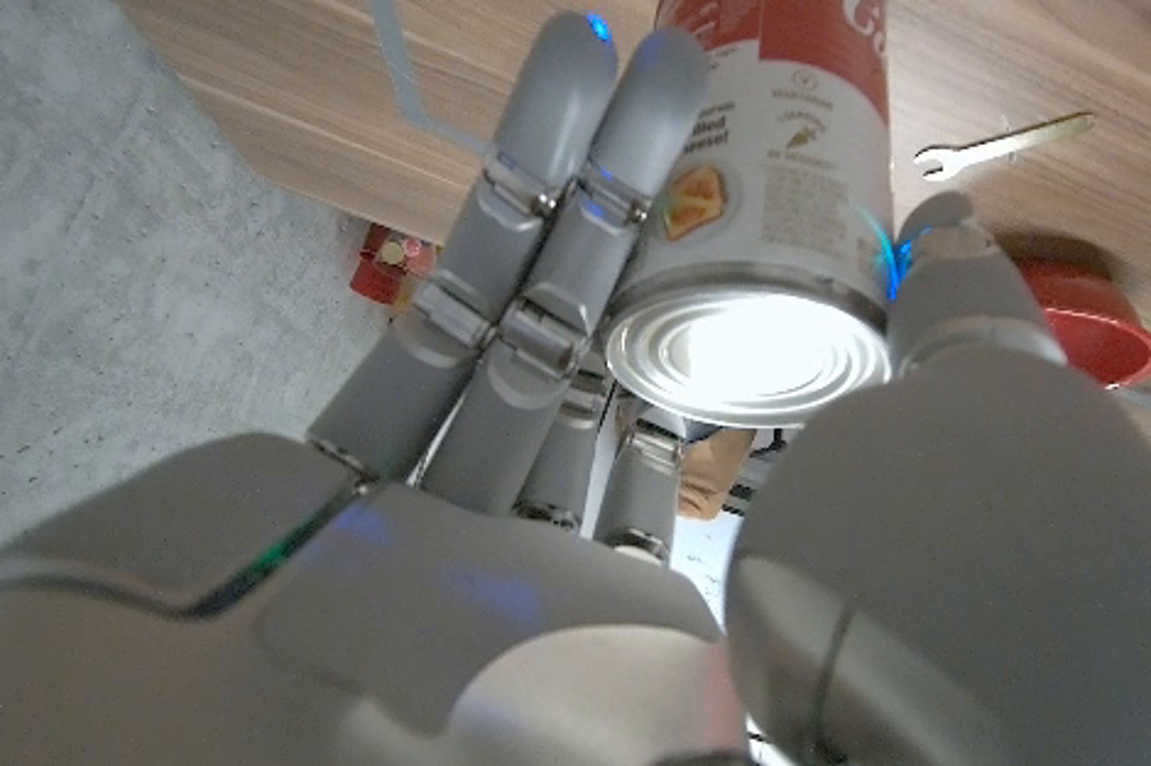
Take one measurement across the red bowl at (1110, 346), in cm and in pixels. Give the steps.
True size: about 11.1 cm
Opposite edges: (1044, 260), (1136, 380)
Size in the image = sqrt((1136 - 1044)^2 + (380 - 260)^2) = 151 px
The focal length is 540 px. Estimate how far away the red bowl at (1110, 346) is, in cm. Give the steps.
Depth = focal length * true size / size in the image = 540 * 11.1 / 151 = 39.7 cm
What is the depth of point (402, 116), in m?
0.44
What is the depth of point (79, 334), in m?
0.47
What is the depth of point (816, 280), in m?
0.10
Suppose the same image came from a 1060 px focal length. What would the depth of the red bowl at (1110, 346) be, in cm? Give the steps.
Depth = focal length * true size / size in the image = 1060 * 11.1 / 151 = 77.9 cm
